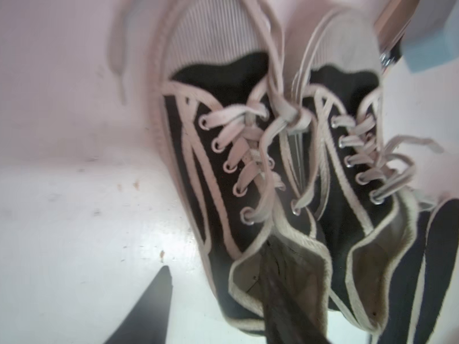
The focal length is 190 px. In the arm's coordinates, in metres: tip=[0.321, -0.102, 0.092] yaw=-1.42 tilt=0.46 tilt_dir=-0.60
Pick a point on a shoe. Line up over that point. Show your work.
Shoe: pixel (216, 66)
Spot straight below the gripper: (185, 218)
Gap right in the image: about 0.015 m
Gap up in the image: about 0.107 m
Image right, in the arm's axes = (cos(yaw), sin(yaw)) = (cos(-1.42), sin(-1.42)) = (0.150, -0.989)
Image up, in the arm's axes = (-sin(yaw), cos(yaw)) = (0.989, 0.150)
Move = gap right * image right + gap up * image up = 0.015 * (0.150, -0.989) + 0.107 * (0.989, 0.150) = (0.108, 0.001) m
New position = tip + move = (0.321, -0.102) + (0.108, 0.001) = (0.429, -0.101) m
Distance to move = sqrt(0.108^2 + 0.001^2) = 0.108 m
Lined up to begin with (within 0.02 m)? 0.108 >= 0.02, so no
